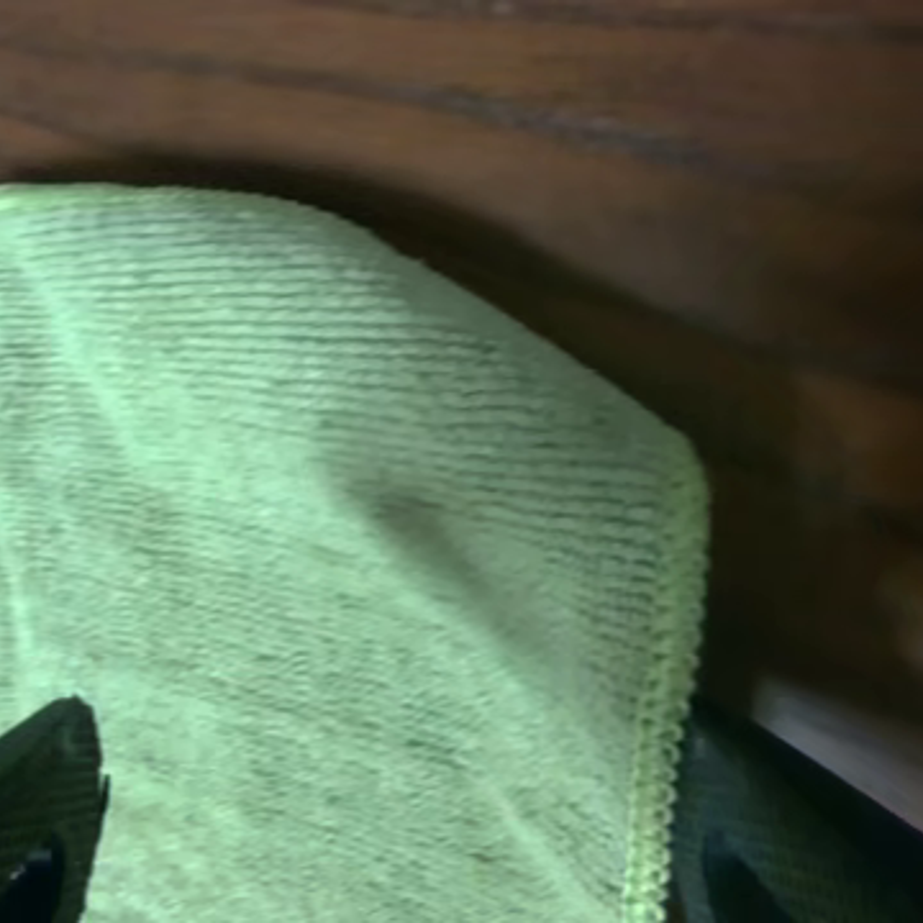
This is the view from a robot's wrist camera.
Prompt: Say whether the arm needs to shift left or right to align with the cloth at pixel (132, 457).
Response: left

